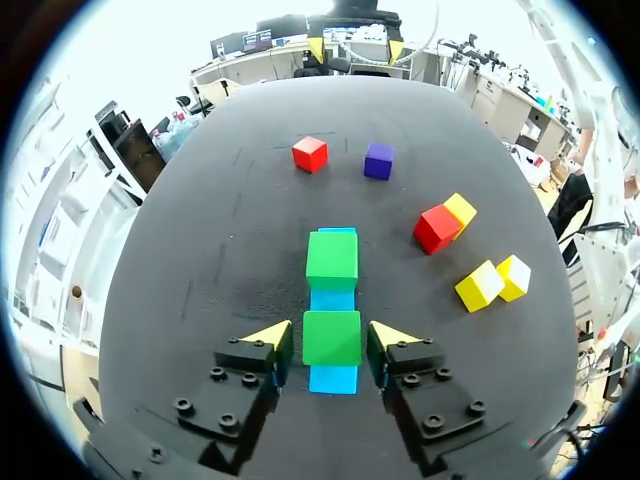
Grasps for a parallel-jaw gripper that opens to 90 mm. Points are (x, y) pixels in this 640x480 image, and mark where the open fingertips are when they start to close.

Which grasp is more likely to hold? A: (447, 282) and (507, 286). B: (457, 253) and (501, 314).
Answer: B

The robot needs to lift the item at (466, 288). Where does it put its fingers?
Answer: [[463, 269], [489, 306]]

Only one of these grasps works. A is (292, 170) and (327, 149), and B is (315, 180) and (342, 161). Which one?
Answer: A

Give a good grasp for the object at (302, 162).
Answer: [[298, 177], [336, 151]]

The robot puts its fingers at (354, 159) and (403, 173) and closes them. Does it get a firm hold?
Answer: Yes

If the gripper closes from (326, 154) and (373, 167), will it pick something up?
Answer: No

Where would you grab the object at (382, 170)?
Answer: [[357, 162], [399, 171]]

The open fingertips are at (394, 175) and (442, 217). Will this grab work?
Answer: No

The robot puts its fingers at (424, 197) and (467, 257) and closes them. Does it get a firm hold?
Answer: Yes

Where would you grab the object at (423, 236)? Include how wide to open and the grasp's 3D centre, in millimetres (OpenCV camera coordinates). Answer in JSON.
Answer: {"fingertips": [[423, 200], [468, 255]], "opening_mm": 76, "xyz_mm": [119, -19, 193]}

